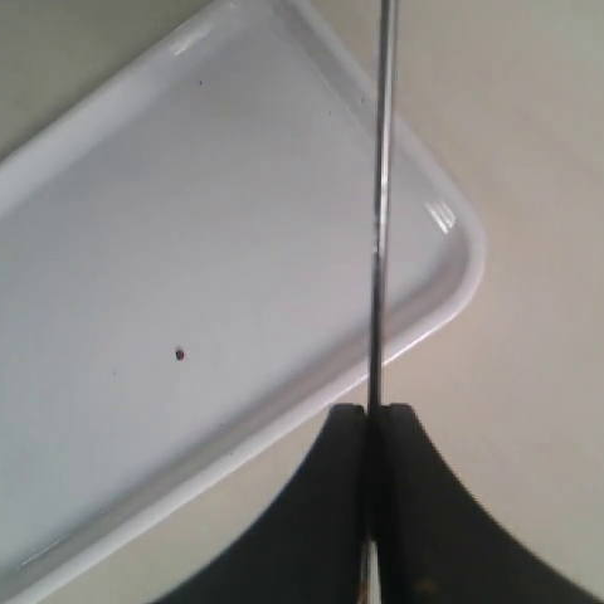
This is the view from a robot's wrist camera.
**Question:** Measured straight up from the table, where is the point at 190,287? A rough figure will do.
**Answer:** Its height is 0 in.

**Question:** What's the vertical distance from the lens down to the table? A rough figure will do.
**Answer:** The camera is at 9 in.

